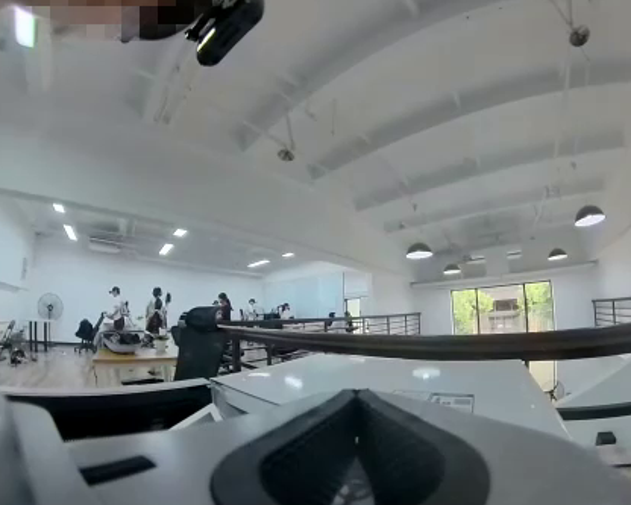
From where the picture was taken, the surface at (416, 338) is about 0.69 meters away.
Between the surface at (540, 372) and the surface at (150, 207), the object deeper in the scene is the surface at (540, 372).
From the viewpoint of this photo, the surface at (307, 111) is 2.55 meters away.
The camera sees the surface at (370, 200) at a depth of 5.06 meters.
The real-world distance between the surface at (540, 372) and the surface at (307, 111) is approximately 7.86 meters.
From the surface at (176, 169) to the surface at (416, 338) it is 3.54 meters.
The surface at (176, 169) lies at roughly 2.97 meters from the camera.
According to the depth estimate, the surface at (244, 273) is 6.23 meters from the camera.
